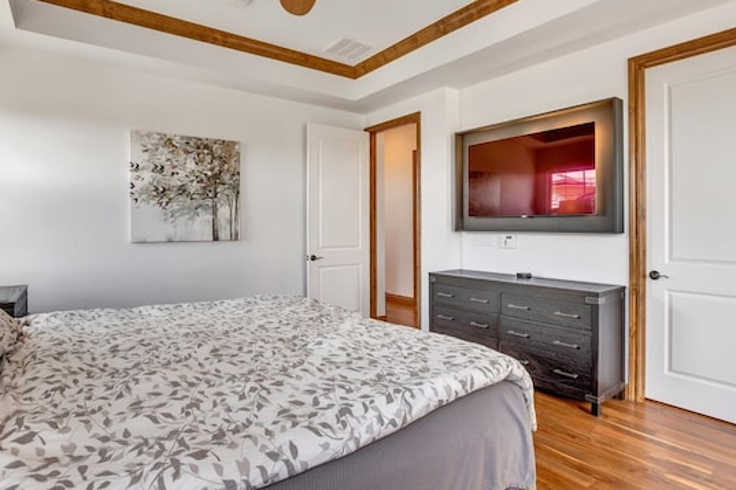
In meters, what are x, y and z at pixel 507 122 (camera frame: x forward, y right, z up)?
(3.49, 1.12, 0.99)

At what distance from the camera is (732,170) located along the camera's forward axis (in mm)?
2475

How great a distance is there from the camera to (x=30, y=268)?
313cm

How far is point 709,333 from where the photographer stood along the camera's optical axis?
8.54ft

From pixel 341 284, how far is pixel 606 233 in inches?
100

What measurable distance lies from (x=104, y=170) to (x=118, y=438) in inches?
115

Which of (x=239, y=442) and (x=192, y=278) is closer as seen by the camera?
(x=239, y=442)

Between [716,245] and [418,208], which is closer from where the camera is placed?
[716,245]

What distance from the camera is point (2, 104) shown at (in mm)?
3019

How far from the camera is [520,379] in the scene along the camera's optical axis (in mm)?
1663

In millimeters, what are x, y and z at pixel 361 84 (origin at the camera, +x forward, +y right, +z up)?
(4248, -65, 1579)

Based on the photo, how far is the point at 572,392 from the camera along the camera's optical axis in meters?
2.82

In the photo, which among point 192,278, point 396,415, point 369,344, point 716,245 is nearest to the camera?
point 396,415

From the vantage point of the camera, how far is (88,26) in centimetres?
294

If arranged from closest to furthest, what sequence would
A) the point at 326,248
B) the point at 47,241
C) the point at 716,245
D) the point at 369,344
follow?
the point at 369,344 → the point at 716,245 → the point at 47,241 → the point at 326,248

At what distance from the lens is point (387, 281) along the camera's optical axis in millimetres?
6926

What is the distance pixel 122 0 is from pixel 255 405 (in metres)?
3.03

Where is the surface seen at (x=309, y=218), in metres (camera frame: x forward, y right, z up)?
(4.34, -0.58, 0.27)

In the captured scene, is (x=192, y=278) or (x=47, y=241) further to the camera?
(x=192, y=278)

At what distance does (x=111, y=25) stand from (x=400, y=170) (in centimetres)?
425

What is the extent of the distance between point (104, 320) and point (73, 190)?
157 cm

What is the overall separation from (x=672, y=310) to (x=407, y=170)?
4244 millimetres

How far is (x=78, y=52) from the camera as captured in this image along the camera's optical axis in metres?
3.10
